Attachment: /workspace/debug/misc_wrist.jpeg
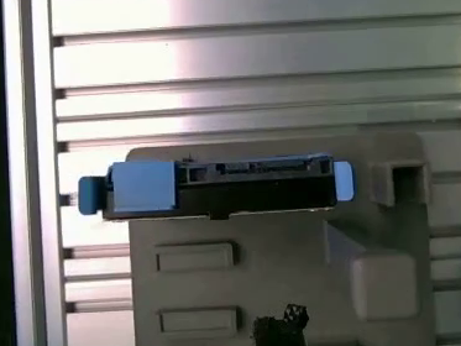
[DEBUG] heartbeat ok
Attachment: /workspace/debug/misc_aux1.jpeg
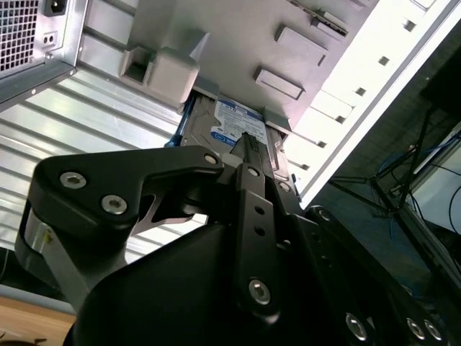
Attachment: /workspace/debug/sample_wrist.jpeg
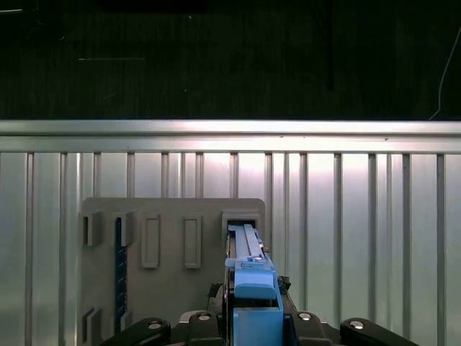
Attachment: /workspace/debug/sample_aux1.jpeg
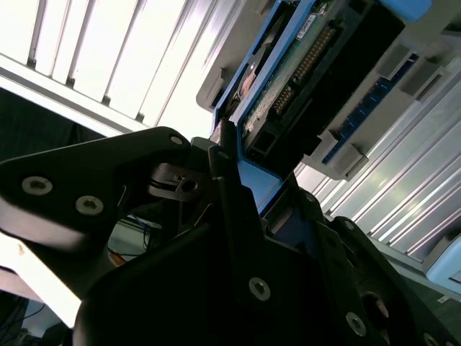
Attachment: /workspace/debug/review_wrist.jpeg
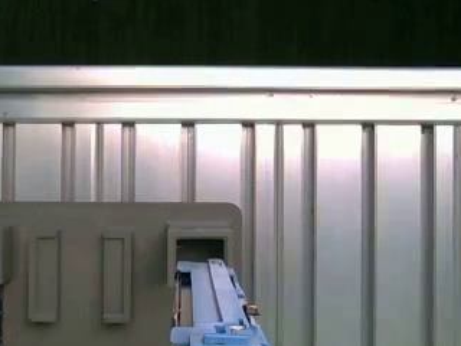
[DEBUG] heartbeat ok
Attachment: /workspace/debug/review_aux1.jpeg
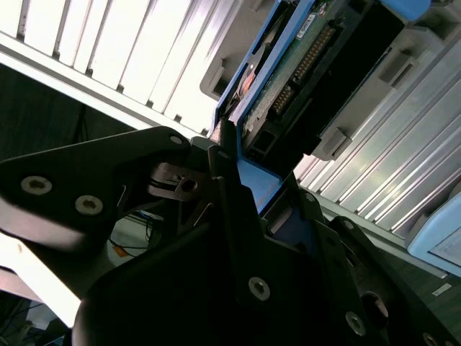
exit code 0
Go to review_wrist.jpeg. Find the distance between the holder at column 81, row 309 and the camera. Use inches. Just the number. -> 14.2
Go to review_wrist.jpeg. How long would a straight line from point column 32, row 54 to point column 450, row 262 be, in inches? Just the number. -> 38.7
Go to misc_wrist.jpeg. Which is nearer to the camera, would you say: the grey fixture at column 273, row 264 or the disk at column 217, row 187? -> disk
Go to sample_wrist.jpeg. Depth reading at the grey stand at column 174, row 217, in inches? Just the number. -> 12.5
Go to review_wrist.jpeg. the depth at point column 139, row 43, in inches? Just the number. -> 45.8
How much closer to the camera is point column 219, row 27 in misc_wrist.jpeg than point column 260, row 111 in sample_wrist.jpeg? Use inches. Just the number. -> 30.2
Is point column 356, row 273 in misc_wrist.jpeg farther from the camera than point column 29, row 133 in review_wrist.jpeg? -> No
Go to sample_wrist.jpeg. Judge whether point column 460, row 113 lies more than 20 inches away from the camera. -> Yes
